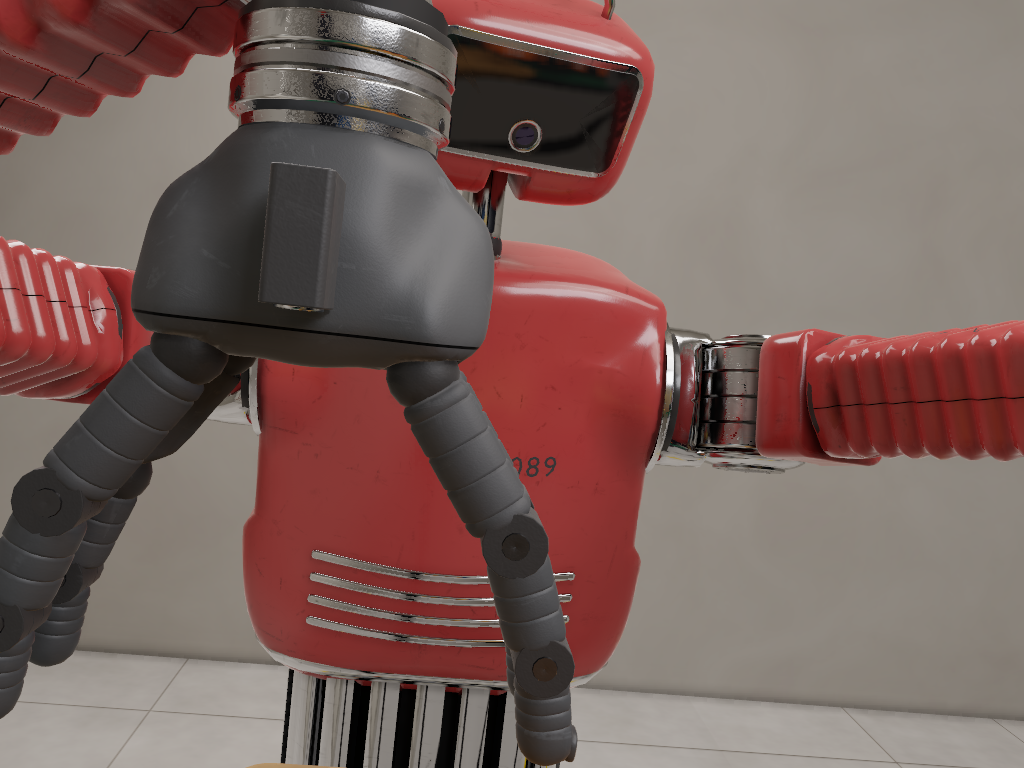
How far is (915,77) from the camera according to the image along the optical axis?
2.311 metres

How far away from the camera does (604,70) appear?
57.9cm

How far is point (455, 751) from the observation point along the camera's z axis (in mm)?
715

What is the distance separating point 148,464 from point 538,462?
1.393ft

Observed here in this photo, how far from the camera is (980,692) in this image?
8.122 feet

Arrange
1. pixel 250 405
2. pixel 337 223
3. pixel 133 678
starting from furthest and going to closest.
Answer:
1. pixel 133 678
2. pixel 250 405
3. pixel 337 223

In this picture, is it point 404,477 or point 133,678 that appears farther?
point 133,678

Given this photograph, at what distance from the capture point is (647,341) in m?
0.667

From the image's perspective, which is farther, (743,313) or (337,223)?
(743,313)

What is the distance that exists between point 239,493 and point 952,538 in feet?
6.420

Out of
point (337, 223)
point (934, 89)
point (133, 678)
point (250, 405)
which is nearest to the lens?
point (337, 223)

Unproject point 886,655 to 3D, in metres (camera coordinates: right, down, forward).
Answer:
(1.054, 0.764, 2.444)

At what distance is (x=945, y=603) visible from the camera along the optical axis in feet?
8.020

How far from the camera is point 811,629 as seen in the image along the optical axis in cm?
242.1

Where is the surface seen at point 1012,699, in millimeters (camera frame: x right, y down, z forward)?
(1432, 903, 2485)

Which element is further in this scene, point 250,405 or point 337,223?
point 250,405

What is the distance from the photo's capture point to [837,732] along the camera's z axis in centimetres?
228.4

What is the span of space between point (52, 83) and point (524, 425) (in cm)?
43.7

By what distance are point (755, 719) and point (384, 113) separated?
7.876 feet

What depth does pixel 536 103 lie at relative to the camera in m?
0.581

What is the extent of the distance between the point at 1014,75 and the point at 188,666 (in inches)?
105.82

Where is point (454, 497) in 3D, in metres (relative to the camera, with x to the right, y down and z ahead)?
(-0.015, 0.029, 0.226)

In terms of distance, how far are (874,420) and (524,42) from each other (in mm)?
336
